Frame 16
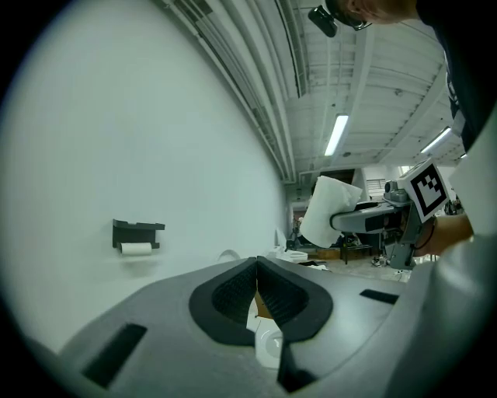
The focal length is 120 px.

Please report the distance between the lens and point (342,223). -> From the lens, point (342,223) is about 15cm away.
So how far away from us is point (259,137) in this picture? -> The depth at point (259,137) is 187cm.
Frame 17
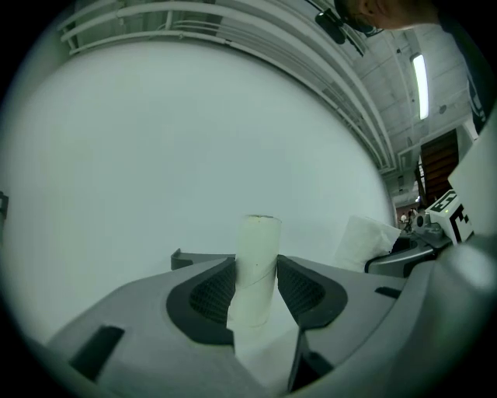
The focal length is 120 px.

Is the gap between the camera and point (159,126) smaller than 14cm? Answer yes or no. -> no
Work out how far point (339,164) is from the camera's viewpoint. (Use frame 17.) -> The camera sees point (339,164) at a depth of 68cm.
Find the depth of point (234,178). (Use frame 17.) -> By my estimate, point (234,178) is 32cm from the camera.
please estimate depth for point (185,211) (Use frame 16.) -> The depth of point (185,211) is 57cm.
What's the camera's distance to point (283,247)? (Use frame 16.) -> The range from the camera to point (283,247) is 233cm.
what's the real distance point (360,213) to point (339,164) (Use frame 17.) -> A string stretched from point (360,213) to point (339,164) would measure 39cm.
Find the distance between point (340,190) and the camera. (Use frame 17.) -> The distance between the lens and point (340,190) is 59cm.
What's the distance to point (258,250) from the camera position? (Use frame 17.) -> Point (258,250) sits 11cm from the camera.
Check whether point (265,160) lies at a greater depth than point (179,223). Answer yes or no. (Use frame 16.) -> yes
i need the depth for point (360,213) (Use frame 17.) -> The camera is separated from point (360,213) by 68cm.
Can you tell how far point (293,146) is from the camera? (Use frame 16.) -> The estimated depth of point (293,146) from the camera is 252cm.
